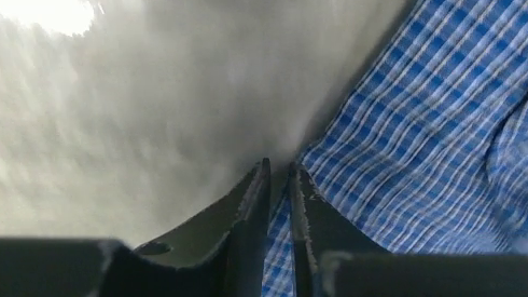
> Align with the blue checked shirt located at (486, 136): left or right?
right
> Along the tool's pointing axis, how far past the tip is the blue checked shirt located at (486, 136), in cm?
1.0 centimeters
